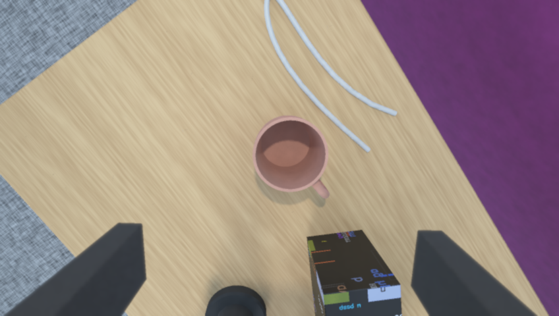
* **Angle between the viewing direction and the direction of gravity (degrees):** 11
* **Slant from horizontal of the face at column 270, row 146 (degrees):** 0
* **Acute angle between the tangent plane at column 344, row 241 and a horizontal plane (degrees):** 90
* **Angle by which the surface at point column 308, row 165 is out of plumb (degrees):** 4
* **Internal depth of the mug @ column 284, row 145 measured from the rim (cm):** 9.2
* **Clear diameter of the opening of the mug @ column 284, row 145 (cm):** 7.6
